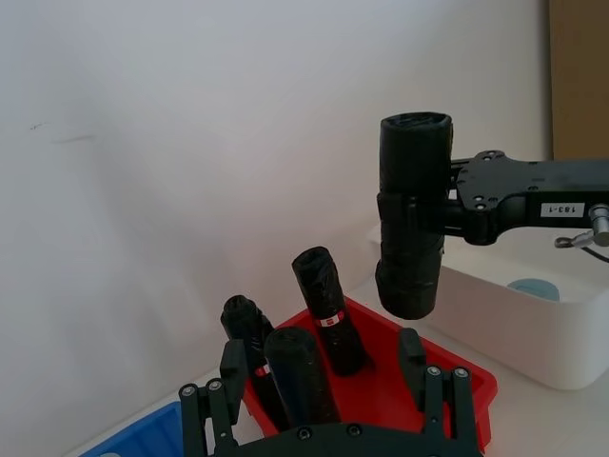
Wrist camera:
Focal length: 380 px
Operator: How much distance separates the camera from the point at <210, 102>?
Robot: 472 millimetres.
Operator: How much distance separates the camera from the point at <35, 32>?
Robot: 377 millimetres.
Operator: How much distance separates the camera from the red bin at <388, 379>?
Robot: 425 millimetres.
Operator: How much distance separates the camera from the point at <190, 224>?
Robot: 486 millimetres.
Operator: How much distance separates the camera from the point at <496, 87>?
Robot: 719 millimetres.
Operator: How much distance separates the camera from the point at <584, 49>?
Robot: 696 millimetres.
